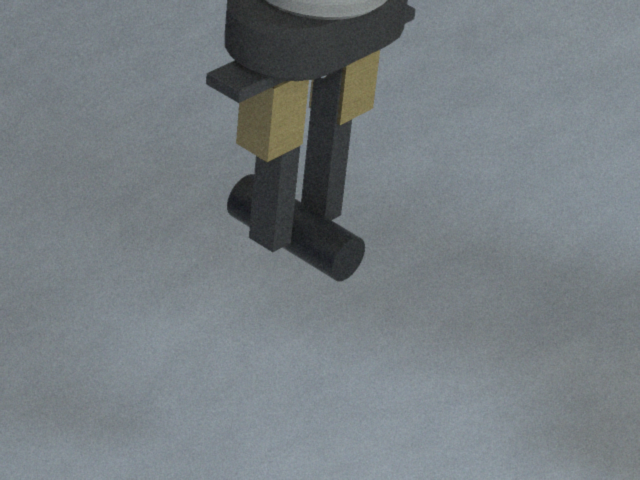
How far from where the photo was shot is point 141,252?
153.7 cm

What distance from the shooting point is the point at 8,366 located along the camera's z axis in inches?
57.16

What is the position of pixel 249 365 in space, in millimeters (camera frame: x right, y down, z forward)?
(-41, 73, 1303)

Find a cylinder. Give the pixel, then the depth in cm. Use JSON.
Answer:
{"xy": [307, 234], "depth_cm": 96.4}

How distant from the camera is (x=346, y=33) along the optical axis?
89.4 centimetres

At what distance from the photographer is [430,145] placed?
149.6 cm

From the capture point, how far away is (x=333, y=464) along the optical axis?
1155 millimetres

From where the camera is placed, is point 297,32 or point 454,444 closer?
point 297,32

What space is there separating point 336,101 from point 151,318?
19.85 inches

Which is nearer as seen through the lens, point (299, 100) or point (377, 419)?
point (299, 100)

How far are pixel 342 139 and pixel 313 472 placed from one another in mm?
253

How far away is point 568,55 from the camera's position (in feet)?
5.053

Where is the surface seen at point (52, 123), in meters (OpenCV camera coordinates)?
(-0.225, -0.098, 1.892)

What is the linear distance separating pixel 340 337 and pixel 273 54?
421 millimetres

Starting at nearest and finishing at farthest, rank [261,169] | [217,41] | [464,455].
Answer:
[261,169]
[464,455]
[217,41]

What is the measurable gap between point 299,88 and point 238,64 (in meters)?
0.029

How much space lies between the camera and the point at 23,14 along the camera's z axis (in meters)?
2.269

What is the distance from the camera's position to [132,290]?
4.861ft
